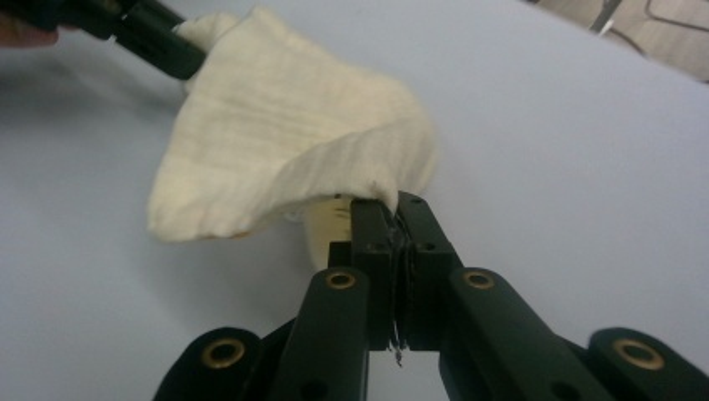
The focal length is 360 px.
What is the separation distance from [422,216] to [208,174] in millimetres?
86

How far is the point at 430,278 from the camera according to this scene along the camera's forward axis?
7.9cm

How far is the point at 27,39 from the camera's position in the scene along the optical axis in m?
0.192

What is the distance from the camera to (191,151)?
0.461 ft

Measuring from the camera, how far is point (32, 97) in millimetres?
229

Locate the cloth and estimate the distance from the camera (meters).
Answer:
[285, 132], 0.158 meters

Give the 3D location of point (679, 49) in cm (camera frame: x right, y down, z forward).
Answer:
(129.3, -60.3, 142.9)

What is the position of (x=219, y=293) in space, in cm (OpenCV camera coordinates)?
(-6.4, 4.5, 17.5)

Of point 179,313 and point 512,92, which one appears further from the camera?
point 512,92

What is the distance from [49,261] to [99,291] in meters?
0.032

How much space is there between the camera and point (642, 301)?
18.9cm

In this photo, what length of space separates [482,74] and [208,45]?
0.197m

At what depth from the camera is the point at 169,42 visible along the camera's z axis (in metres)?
0.182

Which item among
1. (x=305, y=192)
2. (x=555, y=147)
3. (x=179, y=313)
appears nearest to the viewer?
(x=305, y=192)

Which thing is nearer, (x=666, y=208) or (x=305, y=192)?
(x=305, y=192)

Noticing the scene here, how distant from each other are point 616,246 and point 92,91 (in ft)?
1.110

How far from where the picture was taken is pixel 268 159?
5.79 inches

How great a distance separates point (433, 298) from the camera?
79 millimetres
